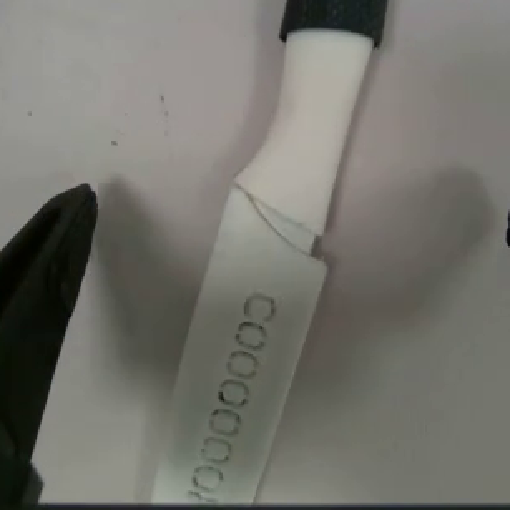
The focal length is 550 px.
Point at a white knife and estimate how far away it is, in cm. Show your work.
Pixel: (264, 274)
Edges: (228, 196), (324, 223)
Size in the image = √((324 − 228)² + (223 − 196)²) = 100 px
Physical size ≈ 2.3 cm
Distance = focal length × physical size / size in the image = 550 × 2.3 / 100 = 12.7 cm
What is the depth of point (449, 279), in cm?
13.6
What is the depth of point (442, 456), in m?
0.140
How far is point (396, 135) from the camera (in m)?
0.134
